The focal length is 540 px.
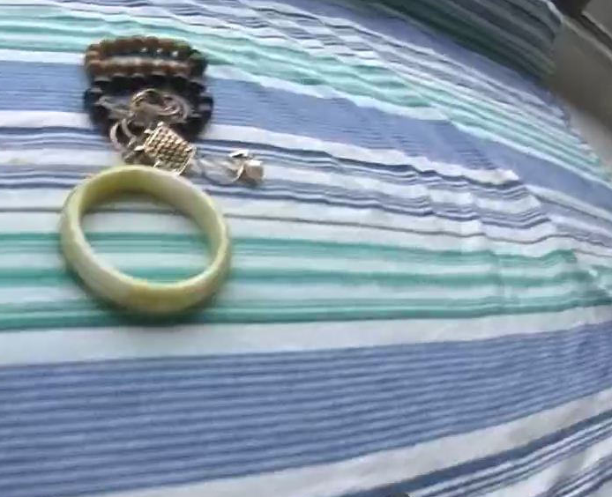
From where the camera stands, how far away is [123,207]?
236 mm

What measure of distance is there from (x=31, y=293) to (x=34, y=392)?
0.136ft

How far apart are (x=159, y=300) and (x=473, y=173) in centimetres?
30.6

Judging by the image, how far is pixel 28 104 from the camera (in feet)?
0.82

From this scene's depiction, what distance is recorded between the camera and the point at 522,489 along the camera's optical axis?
0.25 meters

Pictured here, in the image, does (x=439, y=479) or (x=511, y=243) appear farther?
(x=511, y=243)

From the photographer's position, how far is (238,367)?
8.39 inches

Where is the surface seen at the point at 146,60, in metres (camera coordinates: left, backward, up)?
(0.090, -0.311, 0.118)

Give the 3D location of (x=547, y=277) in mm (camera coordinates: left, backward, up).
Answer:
(-188, -391, -14)

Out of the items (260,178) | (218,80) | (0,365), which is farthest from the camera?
(218,80)

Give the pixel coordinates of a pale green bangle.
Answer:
[145, 239]

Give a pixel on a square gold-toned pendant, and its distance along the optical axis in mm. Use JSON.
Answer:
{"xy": [167, 144], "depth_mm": 258}

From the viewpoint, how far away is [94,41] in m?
0.31

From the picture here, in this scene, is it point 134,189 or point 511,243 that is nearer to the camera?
point 134,189

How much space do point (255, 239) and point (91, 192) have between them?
3.18 inches

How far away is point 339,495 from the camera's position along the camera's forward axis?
0.655 ft

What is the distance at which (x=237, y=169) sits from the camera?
286 millimetres

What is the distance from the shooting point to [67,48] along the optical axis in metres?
0.30

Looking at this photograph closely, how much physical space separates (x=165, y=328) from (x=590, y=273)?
0.38 metres
